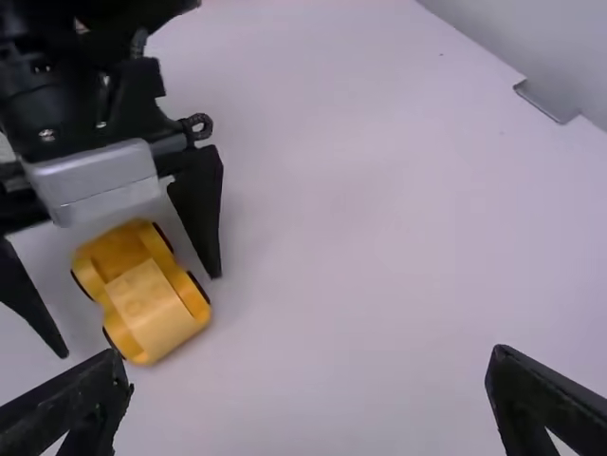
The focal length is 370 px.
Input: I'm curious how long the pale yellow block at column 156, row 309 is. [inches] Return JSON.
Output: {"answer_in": 2.1}
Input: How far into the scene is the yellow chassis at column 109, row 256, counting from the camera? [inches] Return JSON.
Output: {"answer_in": 9.4}
